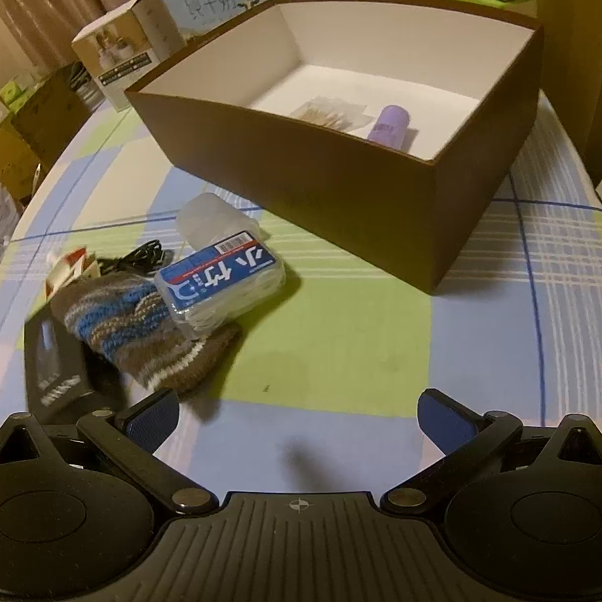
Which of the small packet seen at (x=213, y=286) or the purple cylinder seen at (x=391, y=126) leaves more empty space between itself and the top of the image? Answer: the small packet
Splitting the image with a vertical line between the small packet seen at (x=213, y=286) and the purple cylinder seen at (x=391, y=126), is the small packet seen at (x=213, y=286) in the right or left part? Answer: left
